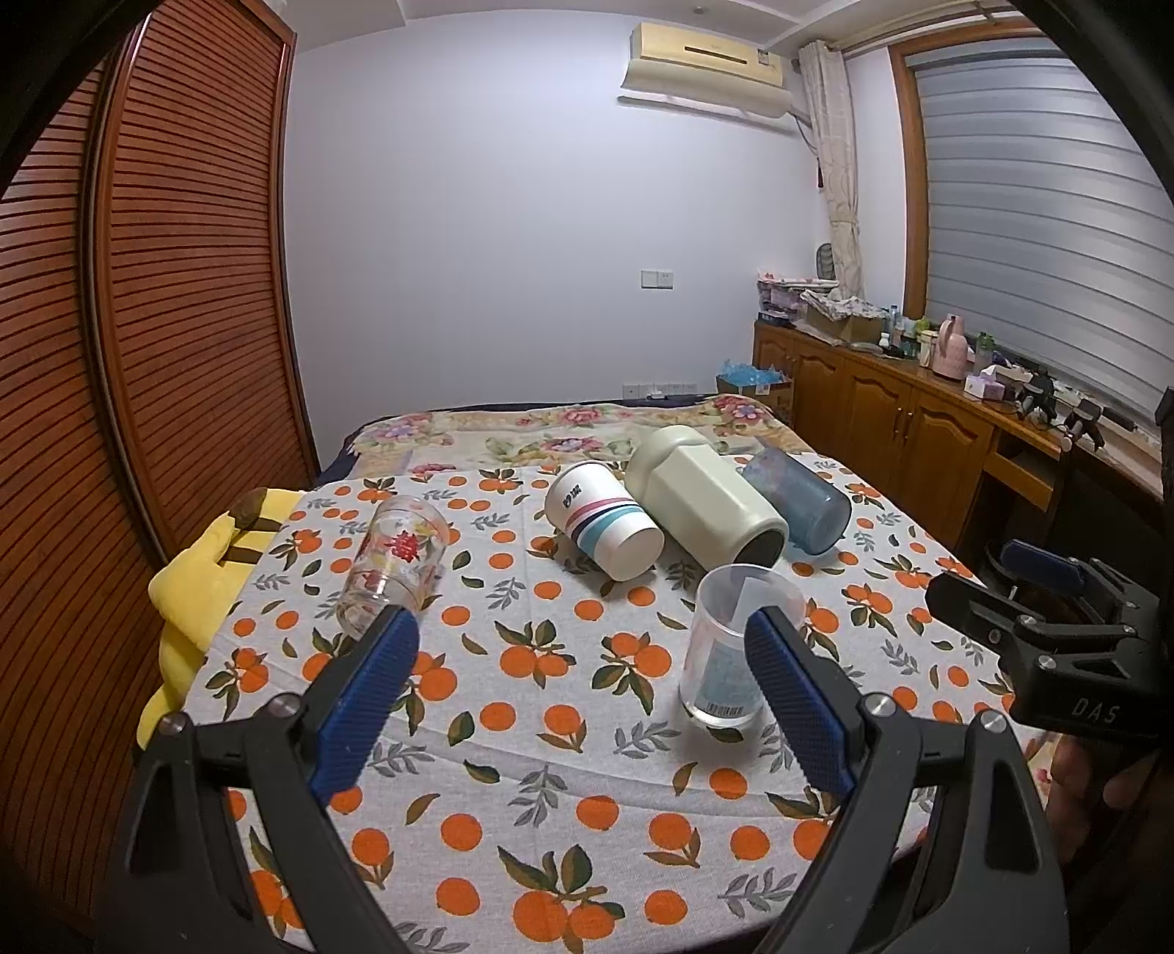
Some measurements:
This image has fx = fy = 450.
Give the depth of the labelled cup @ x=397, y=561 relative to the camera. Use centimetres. Its depth is about 27.6 cm.
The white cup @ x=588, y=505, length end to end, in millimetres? 104 mm end to end.
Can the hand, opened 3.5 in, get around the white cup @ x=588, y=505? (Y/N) Y
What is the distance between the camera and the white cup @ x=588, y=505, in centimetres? That's 34.4 cm.
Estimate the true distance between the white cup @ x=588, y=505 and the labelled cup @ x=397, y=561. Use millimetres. Close to 148 mm.
